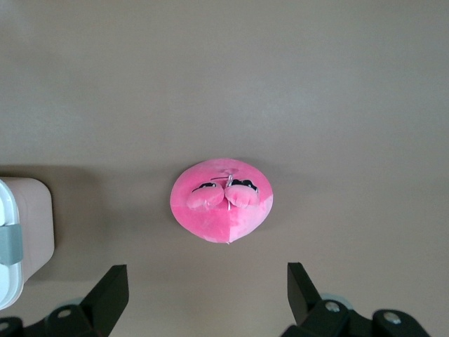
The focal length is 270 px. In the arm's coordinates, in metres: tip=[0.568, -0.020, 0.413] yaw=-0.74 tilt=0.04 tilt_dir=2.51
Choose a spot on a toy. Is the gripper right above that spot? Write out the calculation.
Toy: pixel (222, 196)
Going straight down, the gripper lands at: (223, 189)
Gap right in the image ≈ -0.003 m
Gap up in the image ≈ -0.010 m
Image right, in the arm's axes = (cos(yaw), sin(yaw)) = (cos(-0.74), sin(-0.74)) = (0.738, -0.674)
Image up, in the arm's axes = (-sin(yaw), cos(yaw)) = (0.674, 0.738)
Move = gap right × image right + gap up × image up = -0.003 × (0.738, -0.674) + (-0.010) × (0.674, 0.738) = (-0.009, -0.005) m
Target = tip + move = (0.568, -0.020) + (-0.009, -0.005) = (0.559, -0.025) m
Length of the move = √((-0.009)² + (-0.005)²) = 0.010 m
Lined up (within 0.02 m)? 0.010 < 0.02, so yes
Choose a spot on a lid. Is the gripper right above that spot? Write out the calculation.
Lid: pixel (11, 250)
Going straight down, the gripper lands at: (223, 189)
Gap right in the image ≈ -0.348 m
Gap up in the image ≈ -0.100 m
Image right, in the arm's axes = (cos(yaw), sin(yaw)) = (cos(-0.74), sin(-0.74)) = (0.738, -0.674)
Image up, in the arm's axes = (-sin(yaw), cos(yaw)) = (0.674, 0.738)
Move = gap right × image right + gap up × image up = -0.348 × (0.738, -0.674) + (-0.100) × (0.674, 0.738) = (-0.324, 0.161) m
Target = tip + move = (0.568, -0.020) + (-0.324, 0.161) = (0.244, 0.141) m
Length of the move = √((-0.324)² + 0.161²) = 0.362 m
Lined up (within 0.02 m)? 0.362 ≥ 0.02, so no
